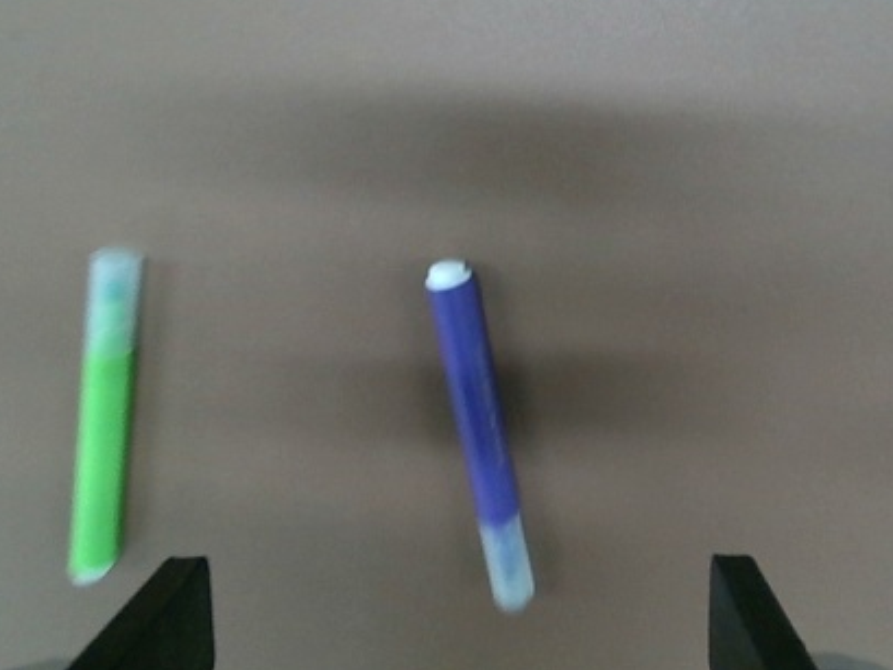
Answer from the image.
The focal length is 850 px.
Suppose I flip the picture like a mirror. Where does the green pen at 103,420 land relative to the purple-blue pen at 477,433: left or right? Right.
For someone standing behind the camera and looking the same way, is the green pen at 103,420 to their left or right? Left.
